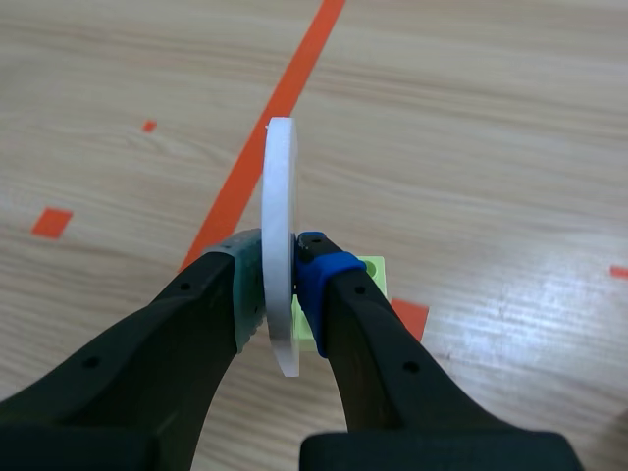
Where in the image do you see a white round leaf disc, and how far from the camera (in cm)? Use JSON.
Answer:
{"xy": [280, 217], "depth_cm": 9.2}

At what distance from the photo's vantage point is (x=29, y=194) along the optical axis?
24.2 centimetres

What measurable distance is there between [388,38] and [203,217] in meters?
0.213

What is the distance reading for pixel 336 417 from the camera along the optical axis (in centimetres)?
17.1

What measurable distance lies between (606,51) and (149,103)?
0.354 metres

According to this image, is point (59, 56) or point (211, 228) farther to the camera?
point (59, 56)

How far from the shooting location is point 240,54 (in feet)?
1.009

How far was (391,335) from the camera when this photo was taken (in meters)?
0.072

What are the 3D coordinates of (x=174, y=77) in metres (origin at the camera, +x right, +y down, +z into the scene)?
(-0.114, -0.122, 0.296)

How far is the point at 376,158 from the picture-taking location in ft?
0.810

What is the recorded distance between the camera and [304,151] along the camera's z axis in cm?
25.2

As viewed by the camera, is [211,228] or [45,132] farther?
[45,132]

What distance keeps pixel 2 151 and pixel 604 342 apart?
0.384 metres

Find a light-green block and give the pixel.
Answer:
(380, 267)

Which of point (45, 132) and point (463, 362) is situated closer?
point (463, 362)

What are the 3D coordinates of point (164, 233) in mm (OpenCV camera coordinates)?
(-91, 0, 223)

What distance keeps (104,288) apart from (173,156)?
0.096 m

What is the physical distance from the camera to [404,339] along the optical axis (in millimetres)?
71

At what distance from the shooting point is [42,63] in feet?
1.023
